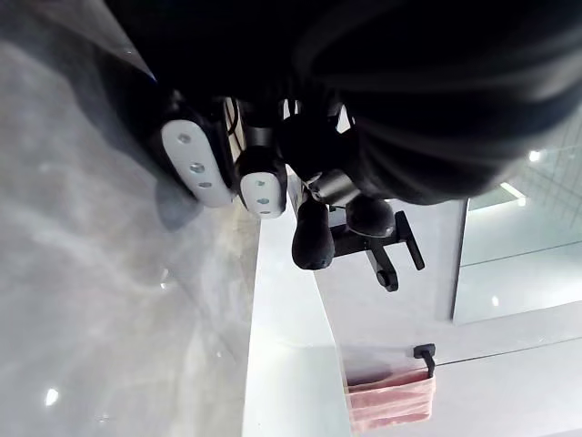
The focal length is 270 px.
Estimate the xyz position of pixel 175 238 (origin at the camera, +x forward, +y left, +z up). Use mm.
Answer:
(90, 40, -3)

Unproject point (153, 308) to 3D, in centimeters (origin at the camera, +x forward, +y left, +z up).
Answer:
(7.9, 4.2, -2.3)

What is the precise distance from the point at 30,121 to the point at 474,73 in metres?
0.082

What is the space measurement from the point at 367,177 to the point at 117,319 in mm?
71

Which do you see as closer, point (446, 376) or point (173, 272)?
point (173, 272)

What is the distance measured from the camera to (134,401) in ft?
0.227

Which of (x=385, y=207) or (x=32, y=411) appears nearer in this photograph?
(x=32, y=411)

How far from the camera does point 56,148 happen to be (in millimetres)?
58

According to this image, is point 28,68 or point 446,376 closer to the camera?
point 28,68

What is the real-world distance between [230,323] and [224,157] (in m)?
0.068

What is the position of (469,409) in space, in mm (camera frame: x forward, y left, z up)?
(1107, -680, -719)

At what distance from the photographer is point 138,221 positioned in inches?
2.95

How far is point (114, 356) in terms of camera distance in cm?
6.4

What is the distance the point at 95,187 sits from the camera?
0.211 feet

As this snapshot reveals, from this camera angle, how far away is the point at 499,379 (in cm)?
98.2

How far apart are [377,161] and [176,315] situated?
0.246 ft

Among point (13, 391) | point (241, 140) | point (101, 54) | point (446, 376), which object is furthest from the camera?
point (446, 376)

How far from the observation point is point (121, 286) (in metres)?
0.068

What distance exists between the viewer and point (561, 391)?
3.464 ft

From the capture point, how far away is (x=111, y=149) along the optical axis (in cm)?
6.9

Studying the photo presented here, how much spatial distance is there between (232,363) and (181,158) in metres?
0.084

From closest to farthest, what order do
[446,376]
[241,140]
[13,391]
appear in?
[13,391] → [241,140] → [446,376]

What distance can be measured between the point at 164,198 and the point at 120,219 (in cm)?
1.9
